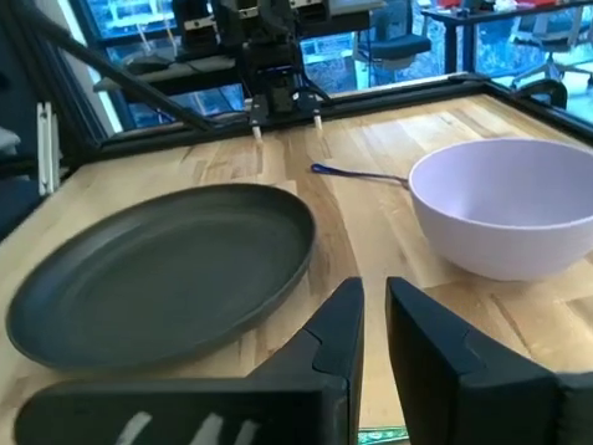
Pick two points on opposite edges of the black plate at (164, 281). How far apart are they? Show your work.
Actual span: about 23.5 cm
Edges: (9, 309), (311, 248)
Apparent span = sqrt((311 - 9)^2 + (309 - 248)^2) = 308 px
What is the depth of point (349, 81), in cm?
342.6
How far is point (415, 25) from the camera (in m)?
3.406
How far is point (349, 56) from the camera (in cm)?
335.0
